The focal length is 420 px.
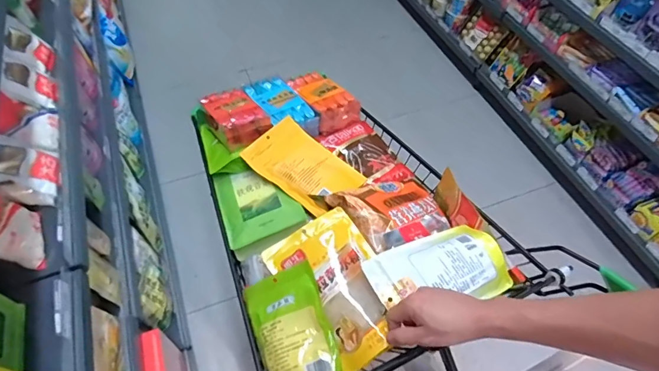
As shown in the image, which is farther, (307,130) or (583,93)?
(583,93)

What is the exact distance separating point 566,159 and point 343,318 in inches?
58.20

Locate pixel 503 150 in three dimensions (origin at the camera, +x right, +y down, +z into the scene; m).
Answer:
(0.787, -0.156, 1.903)

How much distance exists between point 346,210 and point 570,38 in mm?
1431

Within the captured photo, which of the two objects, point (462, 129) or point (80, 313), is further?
point (462, 129)

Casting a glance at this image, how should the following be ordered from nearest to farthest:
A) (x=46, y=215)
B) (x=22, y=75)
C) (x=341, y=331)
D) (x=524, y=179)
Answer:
(x=341, y=331)
(x=46, y=215)
(x=22, y=75)
(x=524, y=179)

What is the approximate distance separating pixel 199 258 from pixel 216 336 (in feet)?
1.36

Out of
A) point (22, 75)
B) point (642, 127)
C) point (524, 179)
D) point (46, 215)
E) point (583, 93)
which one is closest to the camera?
point (46, 215)

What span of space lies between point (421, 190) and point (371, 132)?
0.20m

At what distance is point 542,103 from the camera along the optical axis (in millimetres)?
1838

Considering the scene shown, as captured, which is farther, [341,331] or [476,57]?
[476,57]

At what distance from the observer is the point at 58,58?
1167 mm

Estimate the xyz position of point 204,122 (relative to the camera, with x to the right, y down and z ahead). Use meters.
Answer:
(-0.297, -0.150, 1.004)

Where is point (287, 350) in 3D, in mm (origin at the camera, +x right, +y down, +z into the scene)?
(-61, 237, 608)

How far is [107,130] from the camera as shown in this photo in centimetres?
146.1

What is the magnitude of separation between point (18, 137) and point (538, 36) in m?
1.81

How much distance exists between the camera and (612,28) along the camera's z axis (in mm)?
1439

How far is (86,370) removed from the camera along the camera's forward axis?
692 millimetres

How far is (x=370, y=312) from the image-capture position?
0.62 meters

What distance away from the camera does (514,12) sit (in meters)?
1.83

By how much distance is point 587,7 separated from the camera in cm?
148.7

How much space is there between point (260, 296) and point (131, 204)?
879 millimetres

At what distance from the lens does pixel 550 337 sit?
0.43 m
